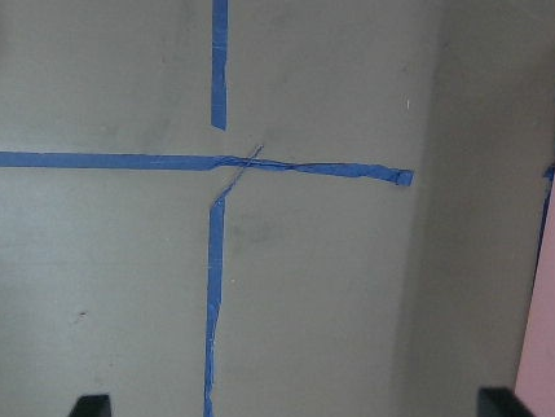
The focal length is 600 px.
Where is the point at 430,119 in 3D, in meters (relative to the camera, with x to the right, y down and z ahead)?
(0.103, -0.060, 0.413)

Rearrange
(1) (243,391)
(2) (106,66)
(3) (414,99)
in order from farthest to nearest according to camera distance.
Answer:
(1) (243,391)
(3) (414,99)
(2) (106,66)

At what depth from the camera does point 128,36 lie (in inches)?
14.93

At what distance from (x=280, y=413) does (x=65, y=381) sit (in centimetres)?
15.8

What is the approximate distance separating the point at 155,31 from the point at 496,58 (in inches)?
8.93

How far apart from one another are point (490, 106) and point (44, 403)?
37.7 cm

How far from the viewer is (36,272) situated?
407 mm

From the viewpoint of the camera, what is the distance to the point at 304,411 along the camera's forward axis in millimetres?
452

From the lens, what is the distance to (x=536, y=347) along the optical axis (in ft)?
1.44

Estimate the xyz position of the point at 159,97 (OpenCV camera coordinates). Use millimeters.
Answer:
(-77, -73, 390)

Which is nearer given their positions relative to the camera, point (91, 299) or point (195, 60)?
point (195, 60)

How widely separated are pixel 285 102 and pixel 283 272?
11.8 centimetres

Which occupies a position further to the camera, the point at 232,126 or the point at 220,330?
the point at 220,330

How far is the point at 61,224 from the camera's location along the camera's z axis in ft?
1.32

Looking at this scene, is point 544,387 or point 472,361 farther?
point 472,361

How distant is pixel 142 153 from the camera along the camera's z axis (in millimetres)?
397

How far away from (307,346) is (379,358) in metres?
0.06

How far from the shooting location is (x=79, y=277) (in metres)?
0.41

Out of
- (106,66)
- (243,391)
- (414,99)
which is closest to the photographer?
(106,66)

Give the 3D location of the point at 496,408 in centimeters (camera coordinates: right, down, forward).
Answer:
(4.9, 4.5, 13.9)

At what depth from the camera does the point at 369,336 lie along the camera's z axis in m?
0.44

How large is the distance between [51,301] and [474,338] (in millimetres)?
306

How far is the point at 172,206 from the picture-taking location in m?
0.41
